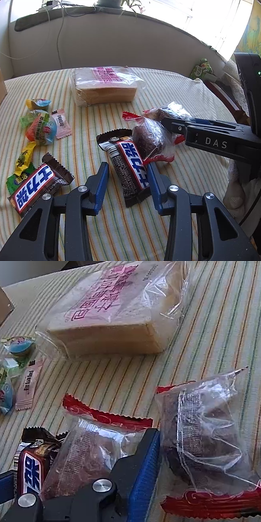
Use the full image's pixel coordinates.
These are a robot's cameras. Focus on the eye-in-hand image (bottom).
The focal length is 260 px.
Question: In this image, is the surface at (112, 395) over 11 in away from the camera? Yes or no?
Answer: No.

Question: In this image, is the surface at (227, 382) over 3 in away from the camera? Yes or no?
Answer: Yes.

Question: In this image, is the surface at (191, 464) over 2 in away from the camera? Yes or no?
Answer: Yes.

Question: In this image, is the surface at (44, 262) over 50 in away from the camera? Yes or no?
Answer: No.

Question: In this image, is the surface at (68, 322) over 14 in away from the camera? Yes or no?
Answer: No.

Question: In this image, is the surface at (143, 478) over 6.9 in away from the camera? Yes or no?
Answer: No.

